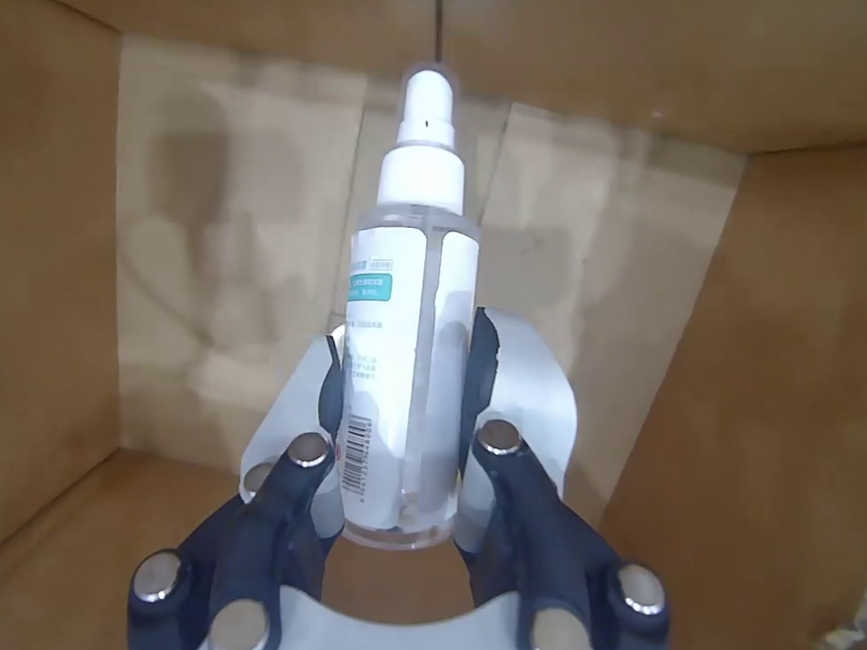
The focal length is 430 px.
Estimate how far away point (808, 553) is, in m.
0.130
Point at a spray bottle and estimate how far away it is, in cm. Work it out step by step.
Location: (414, 250)
Endpoints: (391, 548), (429, 70)
Size in pixels = √((429 − 391)² + (548 − 70)²) = 480 px
Actual size ≈ 13.8 cm
Distance from the camera = focal length × actual size / size in pixels = 430 × 13.8 / 480 = 12.4 cm
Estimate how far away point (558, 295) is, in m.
0.208
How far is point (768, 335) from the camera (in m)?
0.162
